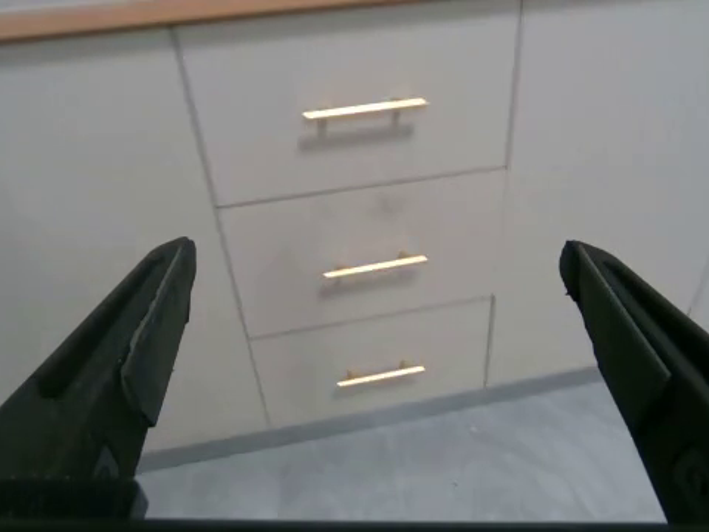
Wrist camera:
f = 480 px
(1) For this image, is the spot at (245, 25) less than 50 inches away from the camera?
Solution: yes
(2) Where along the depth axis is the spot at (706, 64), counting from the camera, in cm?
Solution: The depth is 68.5 centimeters.
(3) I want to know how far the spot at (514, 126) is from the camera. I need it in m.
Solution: Looks like 0.671 meters.
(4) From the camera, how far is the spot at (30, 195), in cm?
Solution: The spot at (30, 195) sits about 56.7 centimeters away.
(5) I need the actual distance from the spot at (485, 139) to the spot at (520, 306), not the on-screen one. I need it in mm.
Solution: About 325 millimeters apart.
